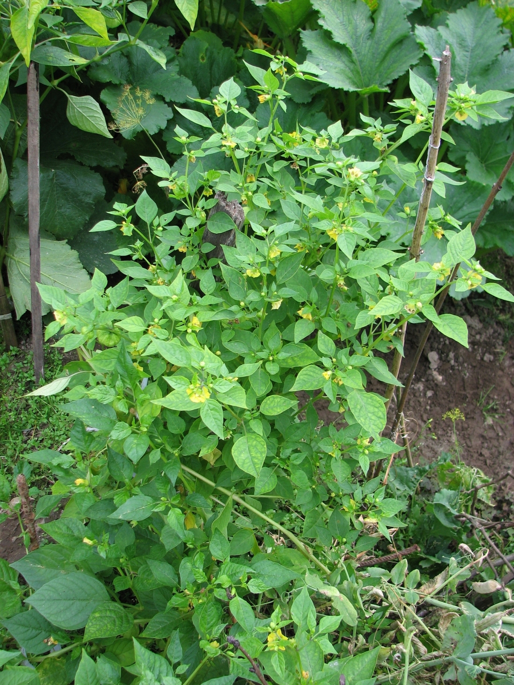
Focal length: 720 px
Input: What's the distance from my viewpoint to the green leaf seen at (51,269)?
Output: 5.5 feet.
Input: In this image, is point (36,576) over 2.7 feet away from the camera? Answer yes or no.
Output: Yes.
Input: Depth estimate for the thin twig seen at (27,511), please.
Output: 3.6 feet.
